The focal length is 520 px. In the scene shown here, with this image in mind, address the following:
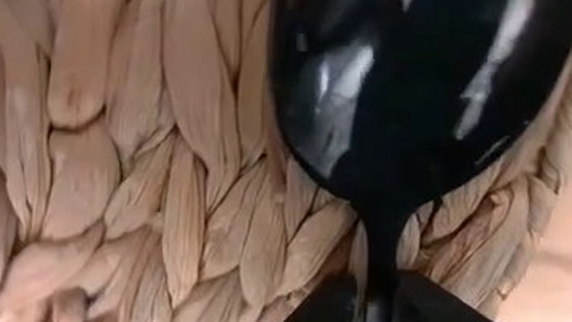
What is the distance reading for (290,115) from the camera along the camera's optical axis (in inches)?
3.69

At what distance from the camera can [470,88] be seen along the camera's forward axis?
9.0cm

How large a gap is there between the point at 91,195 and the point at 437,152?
0.066 meters

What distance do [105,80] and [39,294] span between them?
0.162 ft

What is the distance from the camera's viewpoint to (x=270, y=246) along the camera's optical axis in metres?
0.103

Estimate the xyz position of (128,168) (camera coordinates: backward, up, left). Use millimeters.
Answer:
(-99, -2, 29)

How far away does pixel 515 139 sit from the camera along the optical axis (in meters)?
0.094

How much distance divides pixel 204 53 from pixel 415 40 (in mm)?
36

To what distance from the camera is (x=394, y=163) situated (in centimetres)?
9.5

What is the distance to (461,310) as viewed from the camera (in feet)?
0.261

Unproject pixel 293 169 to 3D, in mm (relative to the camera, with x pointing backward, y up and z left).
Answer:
(-100, -2, -2)

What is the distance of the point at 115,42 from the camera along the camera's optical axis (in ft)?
0.301

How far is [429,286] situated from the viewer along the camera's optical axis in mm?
92

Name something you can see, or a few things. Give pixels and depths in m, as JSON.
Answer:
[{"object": "spoon", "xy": [423, 58], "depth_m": 0.089}]
